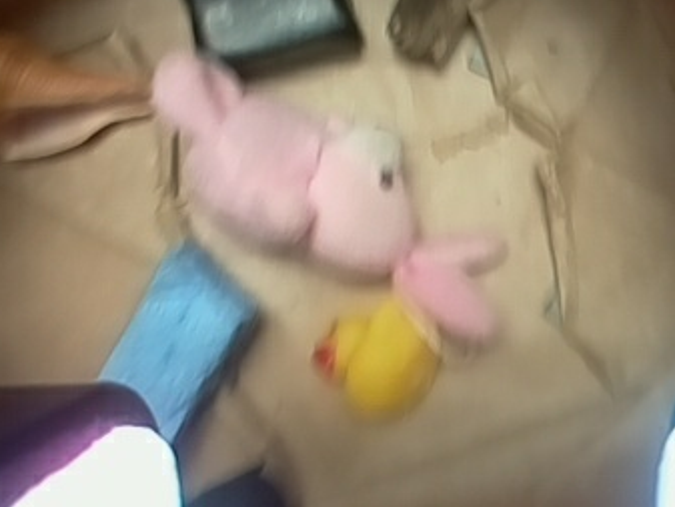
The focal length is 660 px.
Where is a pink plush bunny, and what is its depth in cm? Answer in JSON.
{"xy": [289, 177], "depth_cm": 17.3}
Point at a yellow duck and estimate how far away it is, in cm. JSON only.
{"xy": [379, 355], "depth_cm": 18.2}
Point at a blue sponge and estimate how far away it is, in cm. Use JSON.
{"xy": [197, 321], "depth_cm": 17.5}
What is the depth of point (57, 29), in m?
0.20
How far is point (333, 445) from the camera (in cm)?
19.6
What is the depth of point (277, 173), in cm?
17.3
